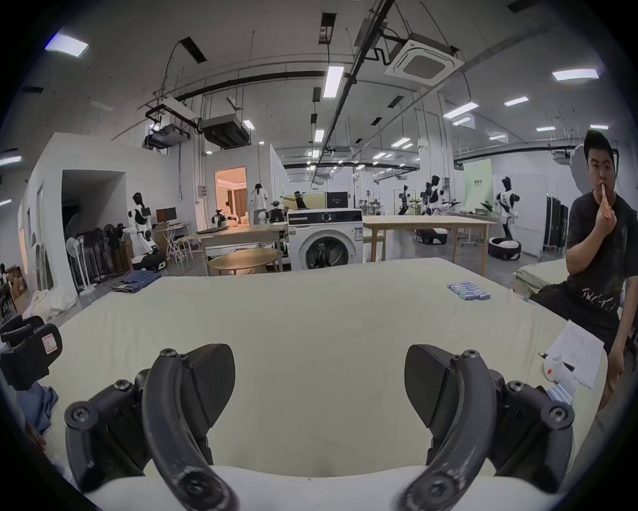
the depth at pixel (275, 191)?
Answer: 6.49 m
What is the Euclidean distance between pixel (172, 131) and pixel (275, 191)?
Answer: 3.98 m
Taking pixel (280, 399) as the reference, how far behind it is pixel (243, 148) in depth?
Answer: 5.13 m
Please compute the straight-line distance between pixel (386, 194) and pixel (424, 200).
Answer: 3.02 m
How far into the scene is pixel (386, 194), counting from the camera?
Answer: 7.39 m
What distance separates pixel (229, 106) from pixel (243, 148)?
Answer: 2.48 m
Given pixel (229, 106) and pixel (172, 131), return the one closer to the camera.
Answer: pixel (172, 131)
